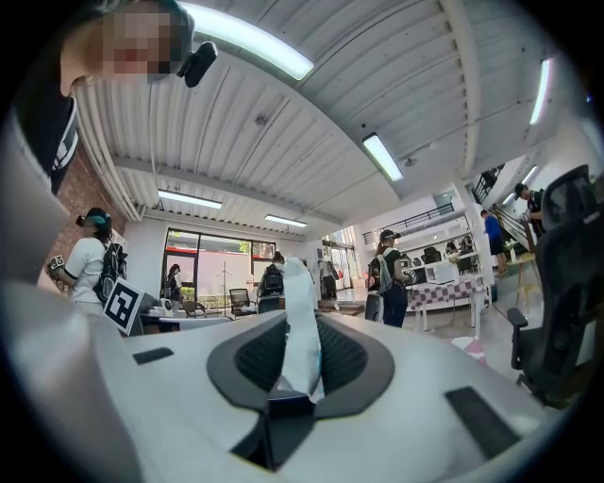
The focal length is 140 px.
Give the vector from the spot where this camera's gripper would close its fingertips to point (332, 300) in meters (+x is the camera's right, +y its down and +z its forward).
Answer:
(1.013, 2.026, 4.383)

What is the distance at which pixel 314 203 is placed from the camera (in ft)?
11.648

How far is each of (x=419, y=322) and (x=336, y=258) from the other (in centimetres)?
382.4

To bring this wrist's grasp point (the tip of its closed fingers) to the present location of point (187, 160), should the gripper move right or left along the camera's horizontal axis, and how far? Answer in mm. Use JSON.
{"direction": "left", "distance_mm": 1861}

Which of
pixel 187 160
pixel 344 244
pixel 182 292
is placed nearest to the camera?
pixel 187 160

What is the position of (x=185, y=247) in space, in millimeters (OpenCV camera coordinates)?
(-3411, 272, 3474)

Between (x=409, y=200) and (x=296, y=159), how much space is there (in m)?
3.083

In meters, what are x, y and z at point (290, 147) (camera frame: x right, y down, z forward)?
(-0.184, -1.353, 1.915)

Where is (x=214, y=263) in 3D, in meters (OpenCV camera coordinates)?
(-2.638, 0.764, 3.864)

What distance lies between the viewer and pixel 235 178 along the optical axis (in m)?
2.379

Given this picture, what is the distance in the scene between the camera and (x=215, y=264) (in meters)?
3.873

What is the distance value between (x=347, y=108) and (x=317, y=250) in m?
4.780

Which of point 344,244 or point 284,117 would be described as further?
point 344,244

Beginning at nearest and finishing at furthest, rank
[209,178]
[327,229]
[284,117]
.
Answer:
[284,117]
[209,178]
[327,229]

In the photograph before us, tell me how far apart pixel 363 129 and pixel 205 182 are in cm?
272.5

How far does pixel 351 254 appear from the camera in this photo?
18.398 ft

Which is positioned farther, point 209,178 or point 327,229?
point 327,229

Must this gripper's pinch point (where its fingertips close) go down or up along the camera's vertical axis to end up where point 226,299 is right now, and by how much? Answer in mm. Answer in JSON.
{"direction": "down", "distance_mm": 1701}

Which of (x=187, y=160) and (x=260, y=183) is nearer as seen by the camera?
(x=187, y=160)

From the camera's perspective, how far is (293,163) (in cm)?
224.5

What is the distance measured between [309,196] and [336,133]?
69.32 inches

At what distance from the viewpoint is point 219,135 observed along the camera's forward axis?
1.526 metres

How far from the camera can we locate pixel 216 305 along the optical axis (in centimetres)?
354.0

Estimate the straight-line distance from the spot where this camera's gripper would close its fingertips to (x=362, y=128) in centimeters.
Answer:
235.5

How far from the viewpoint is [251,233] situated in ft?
14.925

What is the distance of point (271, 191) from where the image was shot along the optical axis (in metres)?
2.939

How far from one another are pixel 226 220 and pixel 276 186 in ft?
7.162
